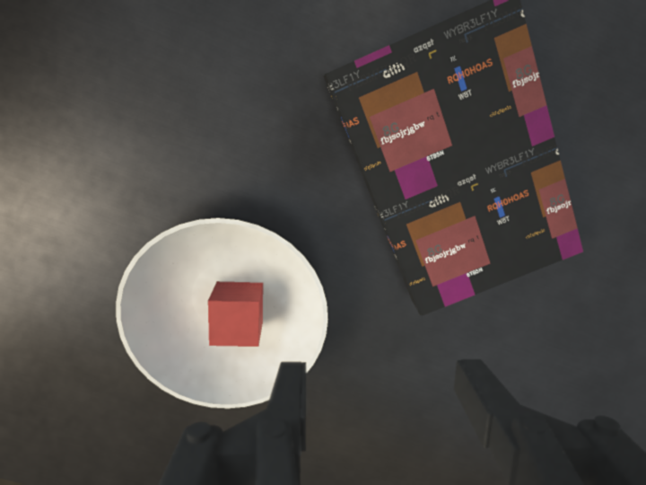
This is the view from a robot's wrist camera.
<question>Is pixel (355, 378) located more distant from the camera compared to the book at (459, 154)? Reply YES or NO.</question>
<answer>YES.</answer>
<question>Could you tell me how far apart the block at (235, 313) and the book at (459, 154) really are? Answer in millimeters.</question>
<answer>191 mm.</answer>
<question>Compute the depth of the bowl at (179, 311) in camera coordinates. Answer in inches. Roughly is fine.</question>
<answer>14 in.</answer>
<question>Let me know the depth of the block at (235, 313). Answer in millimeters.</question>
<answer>319 mm.</answer>
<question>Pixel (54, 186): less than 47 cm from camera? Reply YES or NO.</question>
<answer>YES.</answer>
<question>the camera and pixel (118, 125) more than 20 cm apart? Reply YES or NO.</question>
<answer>YES.</answer>
